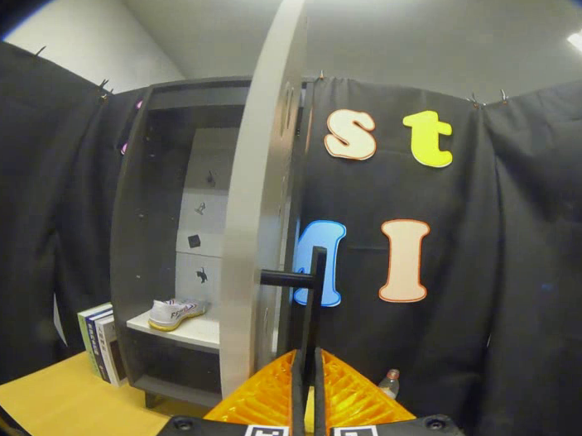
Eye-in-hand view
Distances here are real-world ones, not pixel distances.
Input: Let me check the distance from pixel (340, 323) to pixel (401, 319).
Output: About 20.8 cm apart.
Input: Need the closer of pixel (92, 294) and pixel (525, 286) to the camera.
Output: Pixel (525, 286) is nearer.
Input: Give me the range from the camera to pixel (317, 184).
Output: It's 88.7 cm away.
Input: Say the depth of pixel (475, 269).
Output: Around 73.6 cm.
Input: Any idea how far pixel (92, 294) is from pixel (525, 286)?
Output: It comes to 151.2 cm.
Input: camera to pixel (401, 319) distance pls
Output: It's 78.4 cm away.
Input: How far is pixel (340, 323) from me, looking through this camera?
Output: Somewhere near 80.8 cm.
